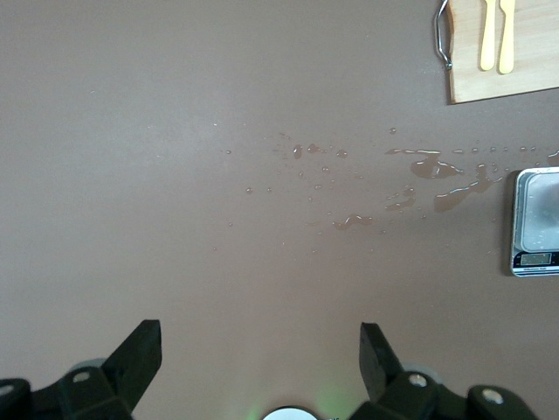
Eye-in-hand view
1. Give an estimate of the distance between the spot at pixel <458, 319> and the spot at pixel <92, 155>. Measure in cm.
about 78.1 cm
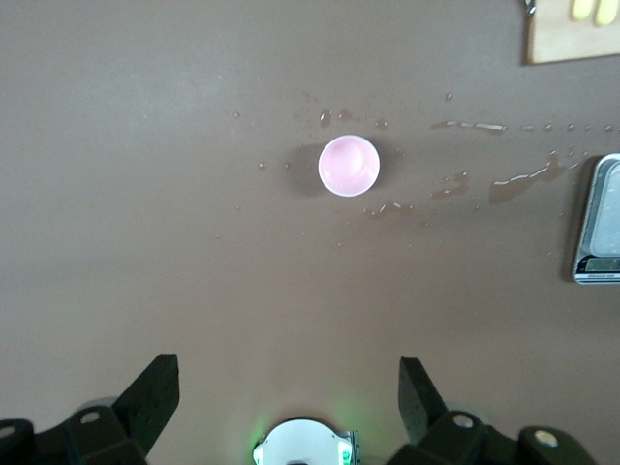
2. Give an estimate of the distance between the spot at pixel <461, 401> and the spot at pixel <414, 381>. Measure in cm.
about 66.3 cm
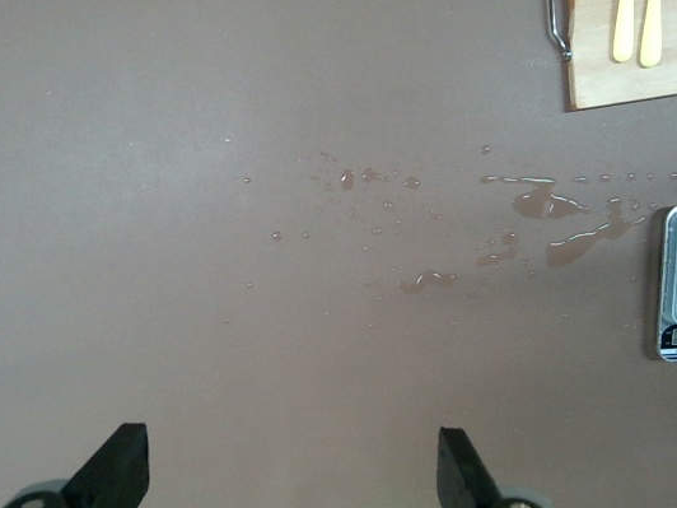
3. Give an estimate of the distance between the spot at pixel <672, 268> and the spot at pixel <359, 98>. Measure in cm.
about 43.7 cm
